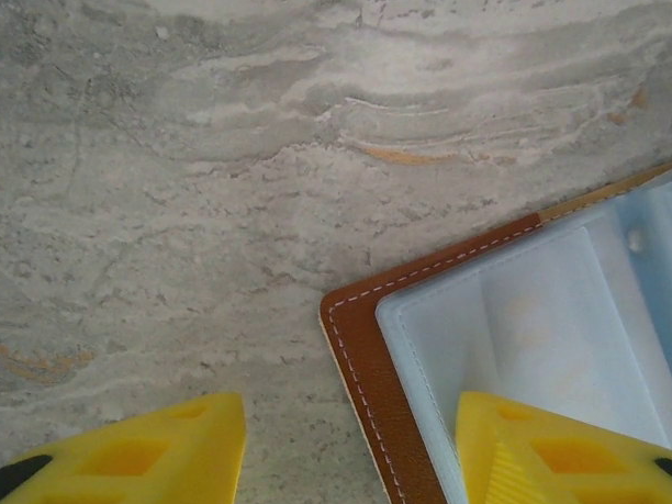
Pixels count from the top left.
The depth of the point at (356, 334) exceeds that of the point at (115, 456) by 3 centimeters.
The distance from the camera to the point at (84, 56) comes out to 9 centimeters.
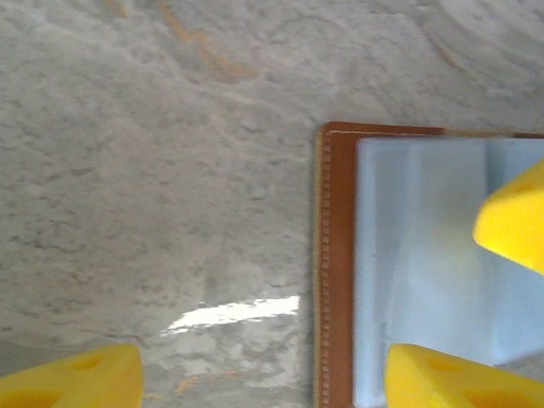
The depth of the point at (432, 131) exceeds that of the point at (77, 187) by 6 centimeters.
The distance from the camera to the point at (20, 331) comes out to 10 centimeters.
